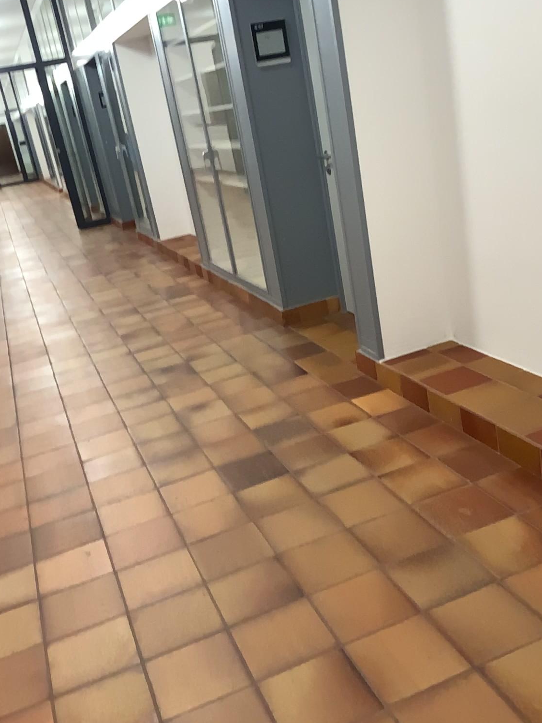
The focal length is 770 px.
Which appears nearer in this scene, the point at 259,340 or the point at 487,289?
the point at 487,289

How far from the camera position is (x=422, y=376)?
138 inches

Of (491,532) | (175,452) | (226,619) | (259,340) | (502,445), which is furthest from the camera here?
(259,340)

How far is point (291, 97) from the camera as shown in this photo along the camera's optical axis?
4.66 meters

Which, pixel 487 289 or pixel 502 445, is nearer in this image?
pixel 502 445

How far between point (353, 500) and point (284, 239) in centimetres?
250

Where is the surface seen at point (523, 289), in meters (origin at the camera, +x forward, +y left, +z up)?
(3.16, -1.05, 0.30)

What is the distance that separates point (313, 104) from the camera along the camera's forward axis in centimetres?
462

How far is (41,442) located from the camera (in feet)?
12.7

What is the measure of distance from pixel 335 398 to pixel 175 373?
1.18m

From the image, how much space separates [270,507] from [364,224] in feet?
4.72

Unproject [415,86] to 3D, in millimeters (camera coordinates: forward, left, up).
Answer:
(3408, -639, 1217)

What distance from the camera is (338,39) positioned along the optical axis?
3268 mm

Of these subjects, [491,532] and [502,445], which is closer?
[491,532]

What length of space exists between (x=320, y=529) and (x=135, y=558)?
2.11 feet

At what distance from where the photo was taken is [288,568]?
7.98 ft

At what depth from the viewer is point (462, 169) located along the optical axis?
3356 mm

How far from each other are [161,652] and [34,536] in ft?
3.27

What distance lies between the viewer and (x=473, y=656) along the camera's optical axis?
1.92 metres

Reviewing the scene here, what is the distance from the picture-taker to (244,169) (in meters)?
4.76

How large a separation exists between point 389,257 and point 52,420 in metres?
1.97

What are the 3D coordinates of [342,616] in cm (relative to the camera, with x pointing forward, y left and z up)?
(217, -20, -72)

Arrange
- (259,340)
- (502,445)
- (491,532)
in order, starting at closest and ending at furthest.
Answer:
(491,532), (502,445), (259,340)
